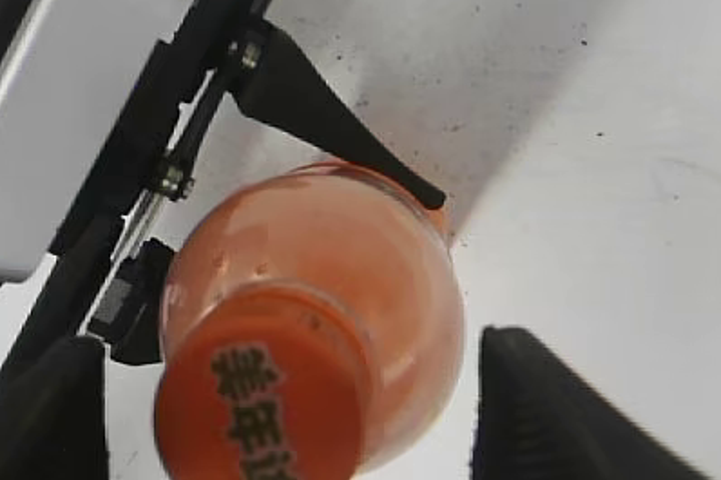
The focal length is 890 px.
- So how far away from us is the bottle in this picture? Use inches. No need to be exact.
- 5 inches.
